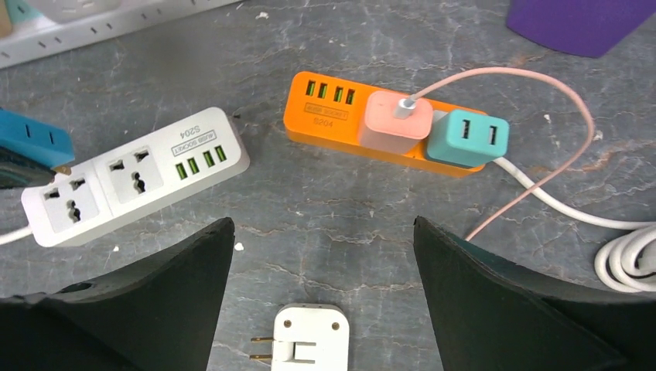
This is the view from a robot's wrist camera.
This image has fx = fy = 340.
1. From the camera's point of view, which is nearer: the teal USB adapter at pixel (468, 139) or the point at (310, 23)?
The teal USB adapter at pixel (468, 139)
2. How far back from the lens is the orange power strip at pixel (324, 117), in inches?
10.0 in
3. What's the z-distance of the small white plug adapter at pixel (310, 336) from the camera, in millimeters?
247 mm
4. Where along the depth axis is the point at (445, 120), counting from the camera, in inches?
8.4 in
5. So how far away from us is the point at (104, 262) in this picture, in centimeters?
26.4 cm
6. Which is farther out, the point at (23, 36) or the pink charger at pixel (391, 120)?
The point at (23, 36)
